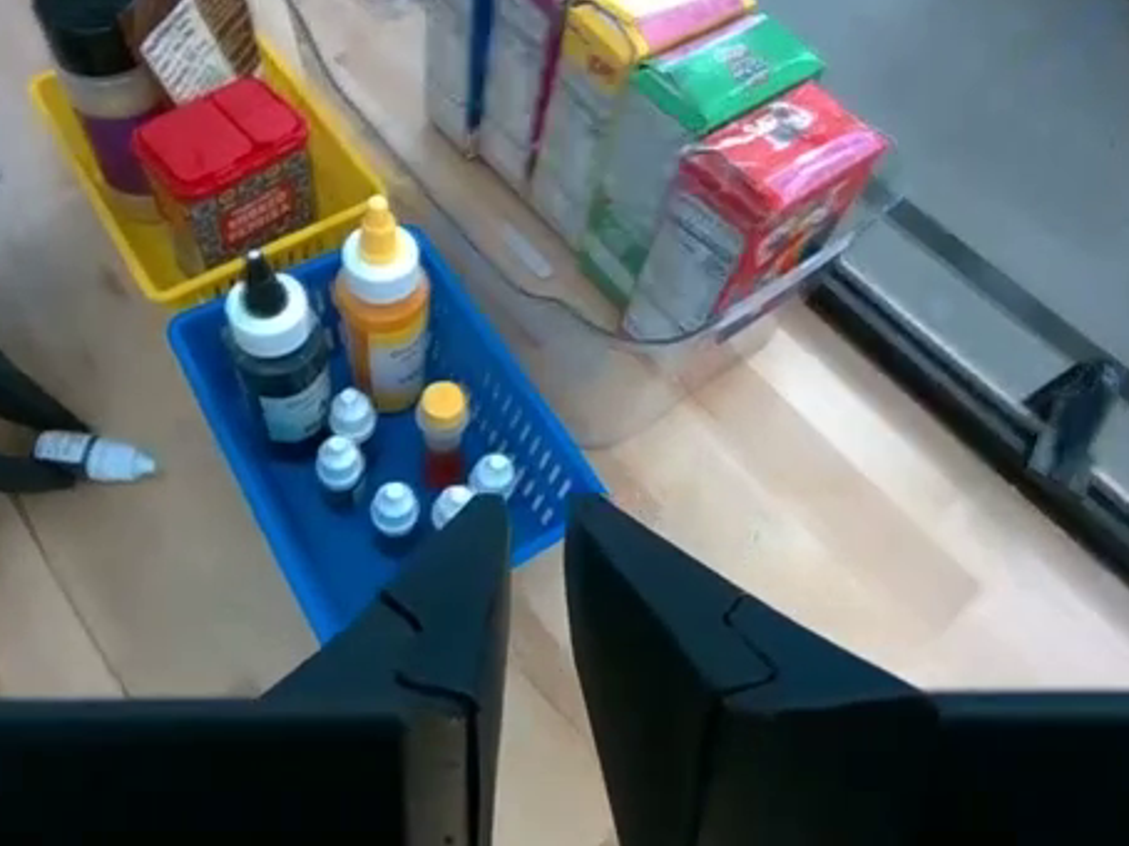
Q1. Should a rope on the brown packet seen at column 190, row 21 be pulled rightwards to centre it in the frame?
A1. yes

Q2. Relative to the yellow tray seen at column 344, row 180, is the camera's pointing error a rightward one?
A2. yes

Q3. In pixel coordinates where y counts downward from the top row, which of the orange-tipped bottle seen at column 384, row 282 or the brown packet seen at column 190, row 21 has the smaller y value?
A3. the brown packet

